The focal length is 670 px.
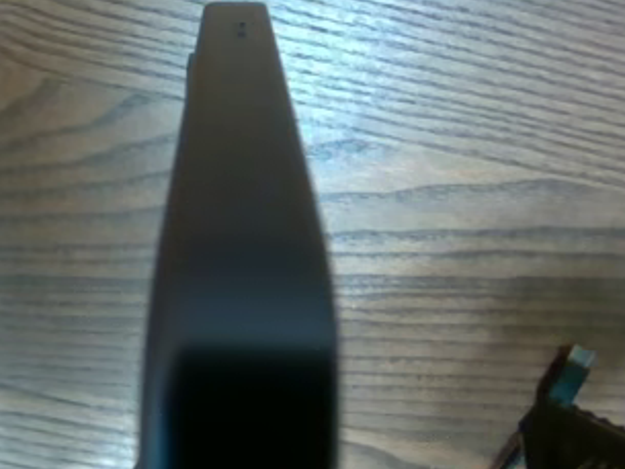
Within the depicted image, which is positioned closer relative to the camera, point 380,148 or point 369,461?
point 380,148

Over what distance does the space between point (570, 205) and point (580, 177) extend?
0.038 ft

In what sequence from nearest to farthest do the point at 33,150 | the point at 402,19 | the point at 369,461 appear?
the point at 33,150 → the point at 402,19 → the point at 369,461

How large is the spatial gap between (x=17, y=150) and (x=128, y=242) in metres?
0.053

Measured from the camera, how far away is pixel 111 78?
0.755 feet

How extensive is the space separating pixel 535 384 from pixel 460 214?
0.281 feet

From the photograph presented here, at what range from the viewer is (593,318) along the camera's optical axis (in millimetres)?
302

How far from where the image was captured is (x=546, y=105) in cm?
27.3

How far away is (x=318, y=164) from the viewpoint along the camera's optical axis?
25.7cm

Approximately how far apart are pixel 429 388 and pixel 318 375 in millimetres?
254

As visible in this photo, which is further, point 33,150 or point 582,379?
point 582,379

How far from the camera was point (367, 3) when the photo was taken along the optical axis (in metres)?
0.247

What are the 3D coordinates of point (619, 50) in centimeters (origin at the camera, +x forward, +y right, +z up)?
(27.5, 11.3, 6.9)

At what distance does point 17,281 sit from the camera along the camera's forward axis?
0.238 m

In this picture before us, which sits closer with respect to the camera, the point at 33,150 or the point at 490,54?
the point at 33,150

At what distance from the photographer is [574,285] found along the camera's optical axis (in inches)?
11.64

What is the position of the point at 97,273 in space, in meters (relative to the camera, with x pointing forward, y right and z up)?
(0.245, -0.082, -0.015)

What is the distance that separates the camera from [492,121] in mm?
269

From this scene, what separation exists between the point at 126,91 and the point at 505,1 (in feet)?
0.465

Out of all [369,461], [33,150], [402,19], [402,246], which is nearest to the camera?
[33,150]

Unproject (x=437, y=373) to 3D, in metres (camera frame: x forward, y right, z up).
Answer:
(0.291, 0.051, -0.058)

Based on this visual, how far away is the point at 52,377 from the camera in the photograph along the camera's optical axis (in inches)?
9.86

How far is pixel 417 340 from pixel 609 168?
10.1cm
